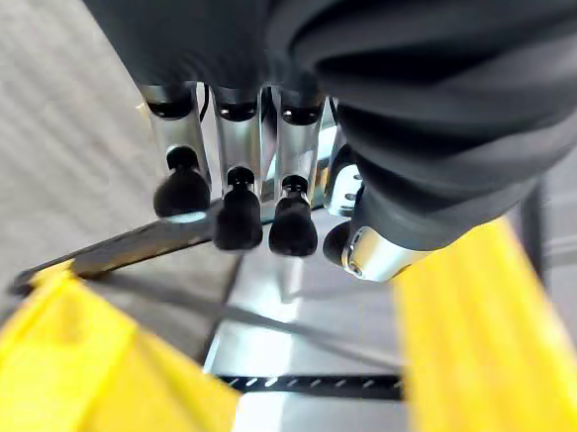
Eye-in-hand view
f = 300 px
the surface at (x=172, y=182) z-depth: 11 cm
the surface at (x=456, y=201) observed depth: 7 cm
farther from lens, the surface at (x=497, y=423) or the surface at (x=194, y=31): The surface at (x=497, y=423)
distance between the surface at (x=194, y=31) and the surface at (x=3, y=54): 100 cm
viewer distance to the surface at (x=143, y=29): 7 cm
which farther the surface at (x=3, y=54) vs the surface at (x=182, y=180): The surface at (x=3, y=54)
the surface at (x=456, y=201) to the surface at (x=182, y=180) straight line: 9 cm
